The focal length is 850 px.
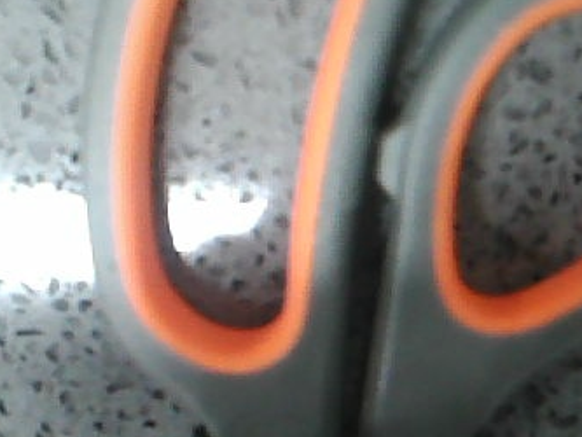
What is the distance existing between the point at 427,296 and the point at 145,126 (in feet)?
0.130

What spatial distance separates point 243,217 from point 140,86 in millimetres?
21

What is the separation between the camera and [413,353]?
10.3 centimetres

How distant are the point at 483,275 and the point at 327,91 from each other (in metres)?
0.033

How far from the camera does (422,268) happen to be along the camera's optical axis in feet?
0.332

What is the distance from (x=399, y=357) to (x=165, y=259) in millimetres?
34

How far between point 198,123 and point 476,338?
0.044 m

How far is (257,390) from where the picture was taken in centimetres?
10.5

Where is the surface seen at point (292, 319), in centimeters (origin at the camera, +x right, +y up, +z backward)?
(0.0, -1.2, -10.4)

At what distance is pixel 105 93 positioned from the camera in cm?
10.5

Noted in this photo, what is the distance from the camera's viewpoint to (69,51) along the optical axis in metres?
0.110

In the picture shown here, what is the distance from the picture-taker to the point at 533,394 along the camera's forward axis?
0.117 meters

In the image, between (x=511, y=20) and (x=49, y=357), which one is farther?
(x=49, y=357)

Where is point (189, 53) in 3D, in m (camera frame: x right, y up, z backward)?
(-0.012, 0.020, -0.108)

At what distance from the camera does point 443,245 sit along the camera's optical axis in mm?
102

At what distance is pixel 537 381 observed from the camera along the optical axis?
116 millimetres

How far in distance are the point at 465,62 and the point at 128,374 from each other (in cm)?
6.2

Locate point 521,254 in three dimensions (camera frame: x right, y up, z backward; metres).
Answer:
(0.030, -0.005, -0.111)

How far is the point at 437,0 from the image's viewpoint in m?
0.102
